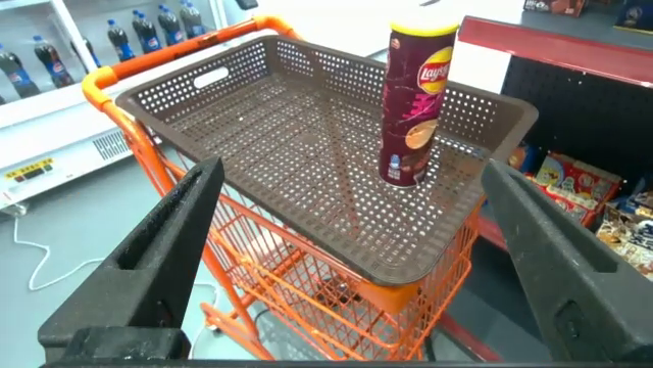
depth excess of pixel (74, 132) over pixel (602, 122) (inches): 34
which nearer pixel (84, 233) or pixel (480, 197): pixel (480, 197)
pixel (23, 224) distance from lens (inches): 61
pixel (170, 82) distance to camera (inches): 23
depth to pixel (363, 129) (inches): 22
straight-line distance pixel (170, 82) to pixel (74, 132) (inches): 54
